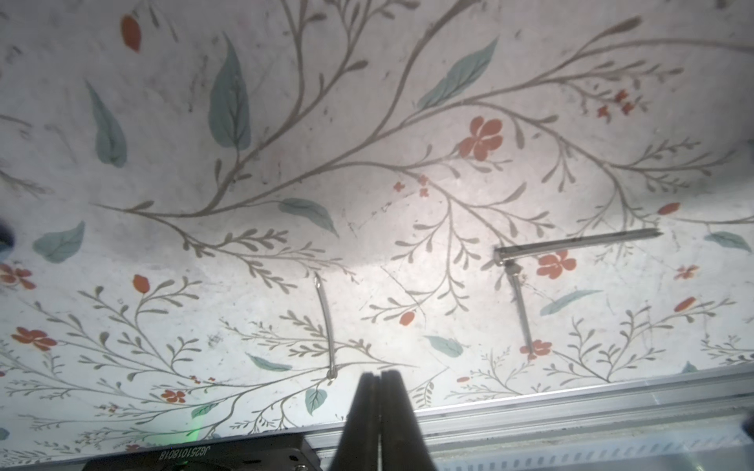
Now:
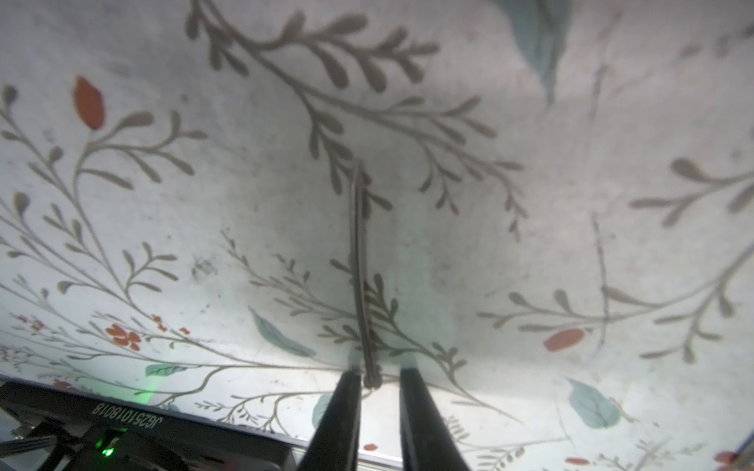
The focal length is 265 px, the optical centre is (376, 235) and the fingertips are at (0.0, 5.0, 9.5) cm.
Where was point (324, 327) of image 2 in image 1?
[290, 350]
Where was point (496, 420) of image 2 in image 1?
[406, 371]
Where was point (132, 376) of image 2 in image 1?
[183, 422]
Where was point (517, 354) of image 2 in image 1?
[392, 332]
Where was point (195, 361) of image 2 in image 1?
[222, 396]
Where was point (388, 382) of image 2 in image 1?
[338, 369]
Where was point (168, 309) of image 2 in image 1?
[199, 369]
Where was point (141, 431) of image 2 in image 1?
[197, 459]
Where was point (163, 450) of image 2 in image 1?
[216, 466]
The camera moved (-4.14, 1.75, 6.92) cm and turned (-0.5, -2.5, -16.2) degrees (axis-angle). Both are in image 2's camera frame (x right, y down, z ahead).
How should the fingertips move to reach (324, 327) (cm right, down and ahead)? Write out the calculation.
Match in image 1: (290, 350)
Lens distortion: small
With the camera's turn undone = (290, 350) rotated by (0.5, 2.5, 16.2) degrees = (275, 319)
Shift in x = 275 - 324 = -49 px
Pixels from centre = 275 - 376 = -101 px
Depth = (focal length * move right - pixels from centre * move ahead) / shift = (265 * (-4.14) - (-101) * 6.92) / (-49) = (-1097.1 - (-698.92)) / (-49) = -398.18 / (-49) = 8.1 cm
Right of the camera = (x - centre x) * depth / focal length = (324 - 376) * 8.1 / 265 = -1.6 cm
Down from the camera = (y - centre y) * depth / focal length = (327 - 235) * 8.1 / 265 = 2.8 cm
Offset = (right, down, depth) - fingertips = (-1.6, 2.8, 8.1) - (0.0, 5.0, 9.5) = (-1.6, -2.2, -1.4) cm
If I closed now, would that point be between the fingertips? no
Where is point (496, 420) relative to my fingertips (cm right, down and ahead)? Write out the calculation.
Match in image 1: (406, 371)
Lens distortion: small
With the camera's turn undone = (406, 371) rotated by (0.5, 2.5, 16.2) degrees = (379, 373)
Shift in x = 379 - 496 = -117 px
Pixels from centre = 379 - 376 = 3 px
Depth = (focal length * move right - pixels from centre * move ahead) / shift = (265 * (-4.14) - 3 * 6.92) / (-117) = (-1097.1 - 20.76) / (-117) = -1117.86 / (-117) = 9.6 cm
Right of the camera ~ 4.3 cm
Down from the camera ~ 6.3 cm
Offset = (right, down, depth) - fingertips = (4.3, 6.3, 9.6) - (0.0, 5.0, 9.5) = (4.3, 1.3, 0.1) cm
If I closed now, would that point be between the fingertips? maybe
